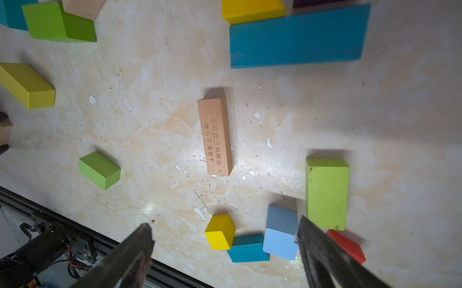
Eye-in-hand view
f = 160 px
Moving the green bar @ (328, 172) over to the yellow cube @ (220, 231) requires a horizontal shift in the frame to the left.
The gripper backs away from the light blue cube @ (279, 245) by moving to the left.
